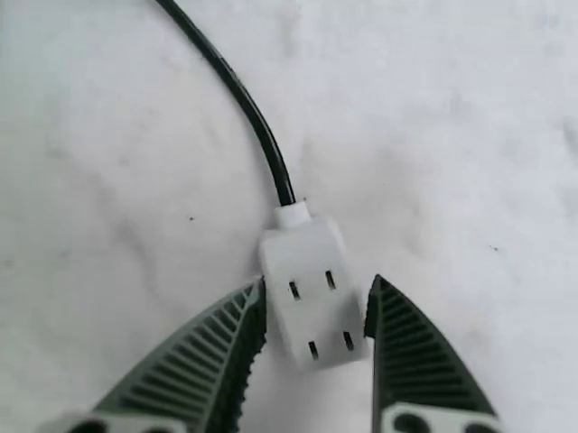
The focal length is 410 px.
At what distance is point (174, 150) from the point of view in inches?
5.46

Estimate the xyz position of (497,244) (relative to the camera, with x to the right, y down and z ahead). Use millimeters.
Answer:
(78, 12, 148)

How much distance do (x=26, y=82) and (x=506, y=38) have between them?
15.4 centimetres

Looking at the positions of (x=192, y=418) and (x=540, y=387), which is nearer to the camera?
(x=192, y=418)

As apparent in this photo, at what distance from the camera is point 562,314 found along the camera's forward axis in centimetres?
15.5

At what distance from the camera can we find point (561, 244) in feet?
0.49

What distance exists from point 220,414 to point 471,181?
0.362ft

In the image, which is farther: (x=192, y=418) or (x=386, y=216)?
(x=386, y=216)

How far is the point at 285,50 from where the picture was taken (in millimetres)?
133

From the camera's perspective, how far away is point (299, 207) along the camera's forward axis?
0.449 feet

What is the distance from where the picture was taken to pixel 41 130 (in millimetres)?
137

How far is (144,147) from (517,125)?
0.411ft

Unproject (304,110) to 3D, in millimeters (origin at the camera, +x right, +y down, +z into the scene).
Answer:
(8, -34, 136)

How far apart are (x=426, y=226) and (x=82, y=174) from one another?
120 mm

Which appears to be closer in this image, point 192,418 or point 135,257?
point 192,418

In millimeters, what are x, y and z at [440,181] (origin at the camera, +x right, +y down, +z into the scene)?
(55, -11, 142)

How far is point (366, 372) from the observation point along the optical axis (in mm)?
157

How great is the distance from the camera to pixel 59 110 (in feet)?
0.44

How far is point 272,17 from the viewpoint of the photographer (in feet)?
0.43

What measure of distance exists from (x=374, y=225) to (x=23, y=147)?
0.403 ft

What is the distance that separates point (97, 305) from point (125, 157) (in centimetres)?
5.5
